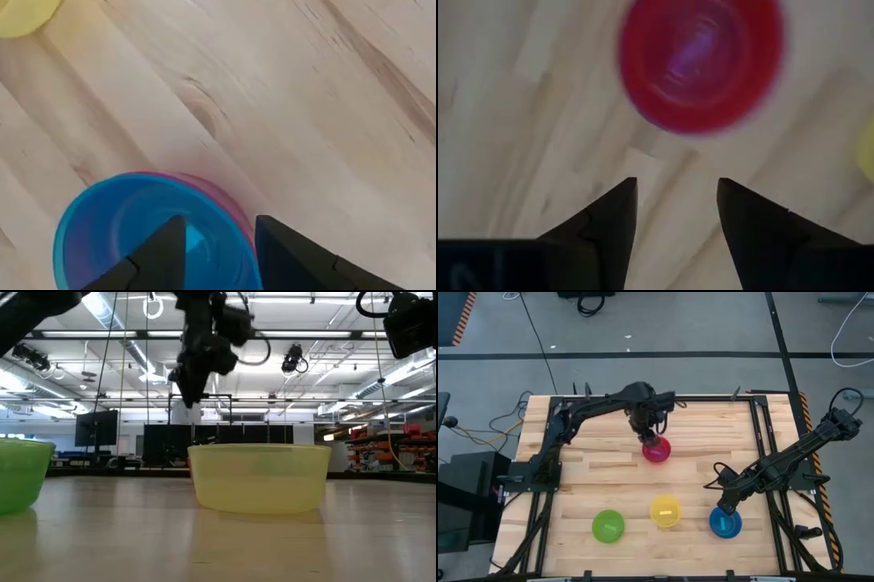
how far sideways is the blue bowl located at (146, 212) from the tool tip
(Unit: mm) 41 left
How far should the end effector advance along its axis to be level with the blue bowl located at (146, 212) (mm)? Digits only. 92
